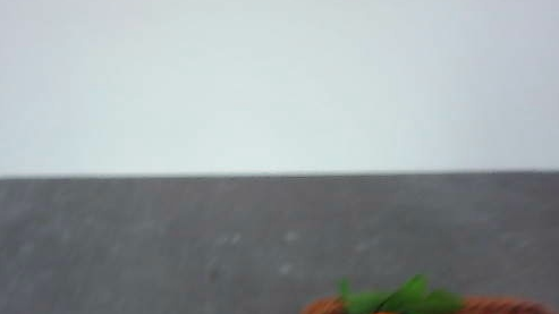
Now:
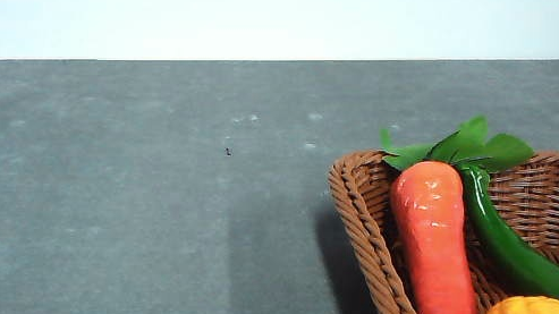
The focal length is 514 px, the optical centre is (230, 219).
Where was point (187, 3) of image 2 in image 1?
[177, 129]
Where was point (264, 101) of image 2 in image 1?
[246, 220]
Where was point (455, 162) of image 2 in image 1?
[402, 312]
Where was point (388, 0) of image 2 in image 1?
[353, 125]
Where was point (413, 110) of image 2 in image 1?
[377, 229]
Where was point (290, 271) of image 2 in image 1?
out of view
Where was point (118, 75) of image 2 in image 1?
[115, 192]
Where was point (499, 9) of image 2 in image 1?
[451, 131]
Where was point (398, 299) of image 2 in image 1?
out of view
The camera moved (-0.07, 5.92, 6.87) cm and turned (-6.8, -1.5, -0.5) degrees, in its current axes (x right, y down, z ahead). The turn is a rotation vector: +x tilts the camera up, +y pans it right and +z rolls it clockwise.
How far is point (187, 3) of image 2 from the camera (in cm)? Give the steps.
In image 1: (177, 129)
Lens distortion: small
Corrected for the turn = (177, 129) rotated by (6.8, 1.5, 0.5) degrees = (190, 64)
Parallax in y = 64 - 3 = 61 px
Pixels from centre = 64 - 219 = -155 px
Depth = (focal length · move down - pixels from centre · move ahead) / parallax = (514 · 5.92 - (-155) · 6.87) / 61 = (3042.88 - (-1064.85)) / 61 = 4107.73 / 61 = 67.3 cm
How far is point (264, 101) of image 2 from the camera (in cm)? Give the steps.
In image 1: (246, 220)
Lens distortion: small
Corrected for the turn = (246, 220) rotated by (6.8, 1.5, 0.5) degrees = (260, 159)
Parallax in y = 159 - 101 = 58 px
Pixels from centre = 159 - 219 = -60 px
Depth = (focal length · move down - pixels from centre · move ahead) / parallax = (514 · 5.92 - (-60) · 6.87) / 58 = (3042.88 - (-412.2)) / 58 = 3455.08 / 58 = 59.6 cm
